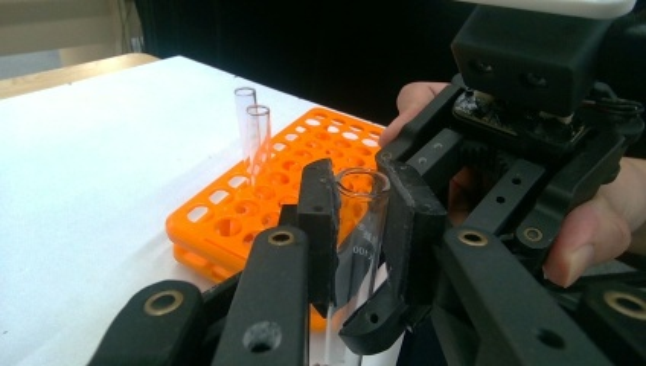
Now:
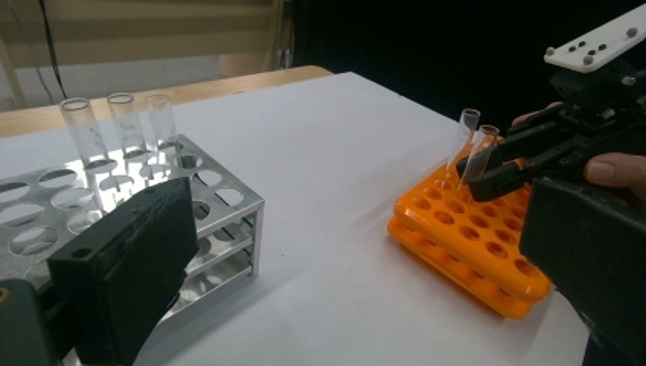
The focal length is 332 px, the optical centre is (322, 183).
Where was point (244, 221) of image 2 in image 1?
out of view
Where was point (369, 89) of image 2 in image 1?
[199, 73]
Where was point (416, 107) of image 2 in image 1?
[253, 87]
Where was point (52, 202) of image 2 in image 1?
out of view
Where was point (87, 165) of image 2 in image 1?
out of view
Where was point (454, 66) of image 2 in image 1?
[314, 37]
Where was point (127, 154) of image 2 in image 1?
out of view
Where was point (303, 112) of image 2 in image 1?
[100, 113]
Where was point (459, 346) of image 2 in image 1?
out of view
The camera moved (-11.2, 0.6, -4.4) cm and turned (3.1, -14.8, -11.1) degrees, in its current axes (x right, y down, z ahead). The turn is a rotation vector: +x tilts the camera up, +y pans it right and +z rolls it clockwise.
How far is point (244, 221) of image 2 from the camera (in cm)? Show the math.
In image 1: out of view, so can't triangulate
Estimated depth ≈ 21.7 cm
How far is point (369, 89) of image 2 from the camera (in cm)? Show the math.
In image 1: (199, 73)
Lens distortion: small
Corrected for the turn = (199, 73) rotated by (-3.1, 14.8, 11.1) degrees = (310, 85)
Disparity in x = 310 − 369 = -59 px
Pixels from centre = 310 − 322 = -12 px
Depth = (focal length × move right − pixels from centre × move ahead) ÷ disparity = (332 × (-11.2) − (-12) × (-4.4)) ÷ (-59) = (-3718.4 − 52.8) ÷ (-59) = -3771.2 ÷ (-59) = 63.9 cm
